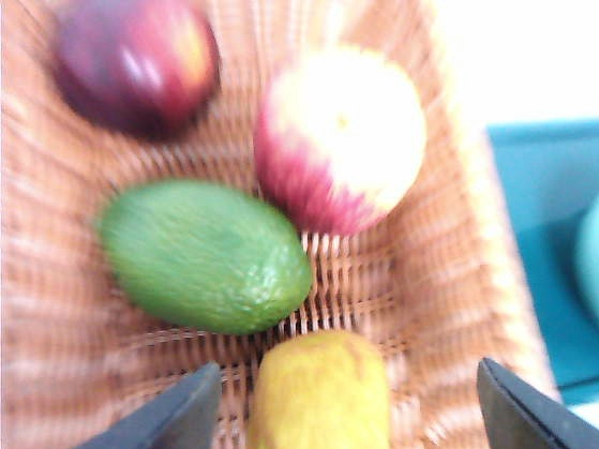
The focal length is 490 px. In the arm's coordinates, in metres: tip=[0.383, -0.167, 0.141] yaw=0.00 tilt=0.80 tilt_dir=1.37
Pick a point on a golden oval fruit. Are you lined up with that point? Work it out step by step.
Golden oval fruit: pixel (318, 419)
Spot straight below the gripper: (325, 403)
Gap right in the image ≈ -0.002 m
Gap up in the image ≈ -0.005 m
Image right, in the arm's axes = (cos(yaw), sin(yaw)) = (cos(0.00), sin(0.00)) = (1.000, 0.000)
Image up, in the arm's axes = (-sin(yaw), cos(yaw)) = (0.000, 1.000)
Move = gap right × image right + gap up × image up = -0.002 × (1.000, 0.000) + (-0.005) × (0.000, 1.000) = (-0.002, -0.005) m
New position = tip + move = (0.383, -0.167) + (-0.002, -0.005) = (0.381, -0.172) m
Length of the move = √((-0.002)² + (-0.005)²) = 0.005 m
Lined up (within 0.02 m)? 0.005 < 0.02, so yes
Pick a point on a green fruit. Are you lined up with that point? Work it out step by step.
Green fruit: pixel (205, 258)
Spot straight below the gripper: (325, 403)
Gap right in the image ≈ -0.046 m
Gap up in the image ≈ 0.050 m
Image right, in the arm's axes = (cos(yaw), sin(yaw)) = (cos(0.00), sin(0.00)) = (1.000, 0.000)
Image up, in the arm's axes = (-sin(yaw), cos(yaw)) = (0.000, 1.000)
Move = gap right × image right + gap up × image up = -0.046 × (1.000, 0.000) + 0.050 × (0.000, 1.000) = (-0.046, 0.050) m
New position = tip + move = (0.383, -0.167) + (-0.046, 0.050) = (0.337, -0.117) m
Length of the move = √((-0.046)² + 0.050²) = 0.068 m
Lined up (within 0.02 m)? 0.068 ≥ 0.02, so no
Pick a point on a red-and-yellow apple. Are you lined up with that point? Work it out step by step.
Red-and-yellow apple: pixel (338, 140)
Spot straight below the gripper: (325, 403)
Gap right in the image ≈ 0.000 m
Gap up in the image ≈ 0.091 m
Image right, in the arm's axes = (cos(yaw), sin(yaw)) = (cos(0.00), sin(0.00)) = (1.000, 0.000)
Image up, in the arm's axes = (-sin(yaw), cos(yaw)) = (0.000, 1.000)
Move = gap right × image right + gap up × image up = 0.000 × (1.000, 0.000) + 0.091 × (0.000, 1.000) = (0.000, 0.091) m
New position = tip + move = (0.383, -0.167) + (0.000, 0.091) = (0.383, -0.076) m
Length of the move = √(0.000² + 0.091²) = 0.091 m
Lined up (within 0.02 m)? 0.091 ≥ 0.02, so no
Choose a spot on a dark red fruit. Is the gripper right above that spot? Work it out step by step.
Dark red fruit: pixel (134, 64)
Spot straight below the gripper: (325, 403)
Gap right in the image ≈ -0.078 m
Gap up in the image ≈ 0.122 m
Image right, in the arm's axes = (cos(yaw), sin(yaw)) = (cos(0.00), sin(0.00)) = (1.000, 0.000)
Image up, in the arm's axes = (-sin(yaw), cos(yaw)) = (0.000, 1.000)
Move = gap right × image right + gap up × image up = -0.078 × (1.000, 0.000) + 0.122 × (0.000, 1.000) = (-0.078, 0.122) m
New position = tip + move = (0.383, -0.167) + (-0.078, 0.122) = (0.305, -0.045) m
Length of the move = √((-0.078)² + 0.122²) = 0.145 m
Lined up (within 0.02 m)? 0.145 ≥ 0.02, so no
